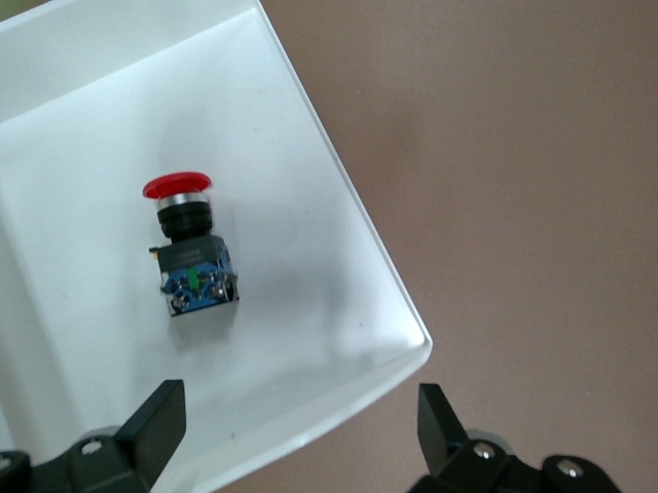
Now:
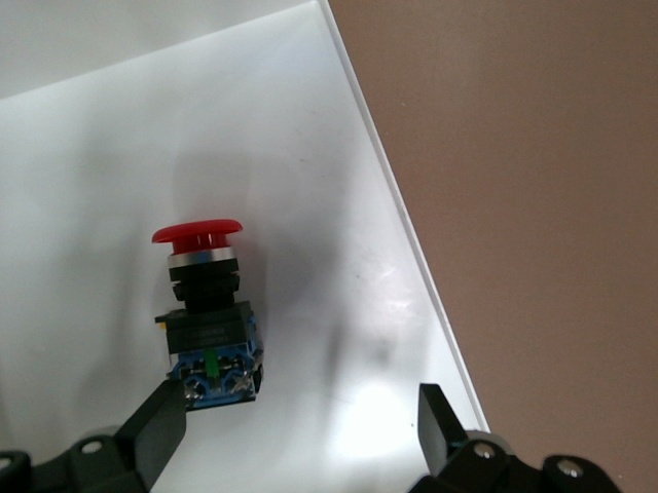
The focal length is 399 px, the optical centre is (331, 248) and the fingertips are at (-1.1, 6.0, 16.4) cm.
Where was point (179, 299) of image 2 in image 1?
[166, 234]
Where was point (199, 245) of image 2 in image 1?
[177, 191]
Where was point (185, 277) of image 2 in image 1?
[168, 216]
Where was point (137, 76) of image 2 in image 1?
[127, 78]
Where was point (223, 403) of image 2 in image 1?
[204, 306]
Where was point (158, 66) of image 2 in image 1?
[142, 69]
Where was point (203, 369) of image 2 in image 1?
[187, 283]
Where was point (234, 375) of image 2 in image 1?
[210, 286]
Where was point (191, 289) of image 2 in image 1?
[173, 224]
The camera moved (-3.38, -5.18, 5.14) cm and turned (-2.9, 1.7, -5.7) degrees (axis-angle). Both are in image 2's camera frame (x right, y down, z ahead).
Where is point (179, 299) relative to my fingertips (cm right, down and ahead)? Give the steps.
Match in image 1: (166, 234)
Lens distortion: small
Without the rotation = (166, 234) rotated by (2.9, -1.7, 5.7) degrees = (155, 196)
Disparity in y = 196 - 299 = -103 px
Pixels from centre = 196 - 248 = -52 px
Depth = (focal length * move down - pixels from centre * move ahead) / disparity = (399 * (-5.18) - (-52) * 5.14) / (-103) = (-2066.82 - (-267.28)) / (-103) = -1799.54 / (-103) = 17.5 cm
Right of the camera = (x - centre x) * depth / focal length = (179 - 331) * 17.5 / 399 = -6.7 cm
Down from the camera = (y - centre y) * depth / focal length = (299 - 248) * 17.5 / 399 = 2.2 cm
Offset = (right, down, depth) - fingertips = (-6.7, 2.2, 17.5) - (-1.1, 6.0, 16.4) = (-5.6, -3.8, 1.1) cm
Between the fingers? no
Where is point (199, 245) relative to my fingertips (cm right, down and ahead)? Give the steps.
Match in image 1: (177, 191)
Lens distortion: small
Without the rotation = (177, 191) rotated by (2.9, -1.7, 5.7) degrees = (169, 153)
Disparity in y = 153 - 245 = -92 px
Pixels from centre = 153 - 248 = -95 px
Depth = (focal length * move down - pixels from centre * move ahead) / disparity = (399 * (-5.18) - (-95) * 5.14) / (-92) = (-2066.82 - (-488.3)) / (-92) = -1578.52 / (-92) = 17.2 cm
Right of the camera = (x - centre x) * depth / focal length = (199 - 331) * 17.2 / 399 = -5.7 cm
Down from the camera = (y - centre y) * depth / focal length = (245 - 248) * 17.2 / 399 = -0.1 cm
Offset = (right, down, depth) - fingertips = (-5.7, -0.1, 17.2) - (-1.1, 6.0, 16.4) = (-4.6, -6.1, 0.8) cm
Between the fingers? no
